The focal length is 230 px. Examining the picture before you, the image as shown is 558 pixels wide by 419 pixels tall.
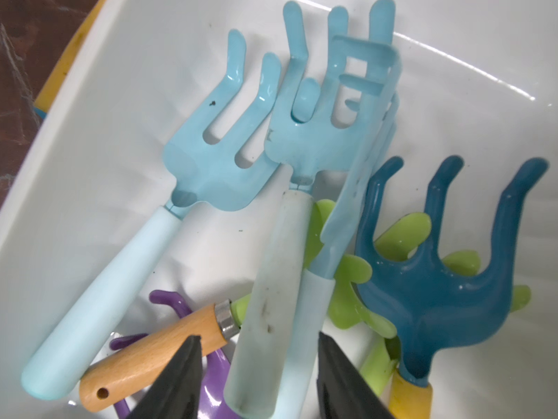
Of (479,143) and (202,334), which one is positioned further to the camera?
(479,143)

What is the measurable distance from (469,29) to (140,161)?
0.658 ft

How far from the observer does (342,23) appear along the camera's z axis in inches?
5.61

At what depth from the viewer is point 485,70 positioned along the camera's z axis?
158 mm

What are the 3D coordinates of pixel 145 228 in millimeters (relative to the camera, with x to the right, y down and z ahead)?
(-75, 10, 124)

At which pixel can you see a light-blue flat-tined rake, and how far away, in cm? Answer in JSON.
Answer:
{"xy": [317, 290], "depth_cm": 12.2}

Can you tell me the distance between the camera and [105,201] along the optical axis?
0.385 feet

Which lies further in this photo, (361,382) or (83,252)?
(83,252)

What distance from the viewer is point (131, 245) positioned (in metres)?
0.12

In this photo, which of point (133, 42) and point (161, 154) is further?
point (161, 154)

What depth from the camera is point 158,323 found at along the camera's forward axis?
0.15m

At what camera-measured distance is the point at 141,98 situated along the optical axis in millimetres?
117

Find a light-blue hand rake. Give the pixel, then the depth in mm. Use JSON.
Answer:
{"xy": [278, 272], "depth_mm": 117}

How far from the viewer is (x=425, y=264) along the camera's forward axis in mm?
136

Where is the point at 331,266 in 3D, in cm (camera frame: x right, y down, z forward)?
(2.6, 2.7, 12.3)

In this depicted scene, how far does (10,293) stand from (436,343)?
0.645ft

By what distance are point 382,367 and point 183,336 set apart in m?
0.11

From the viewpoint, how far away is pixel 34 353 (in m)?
0.10

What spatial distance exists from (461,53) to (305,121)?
10.2 centimetres
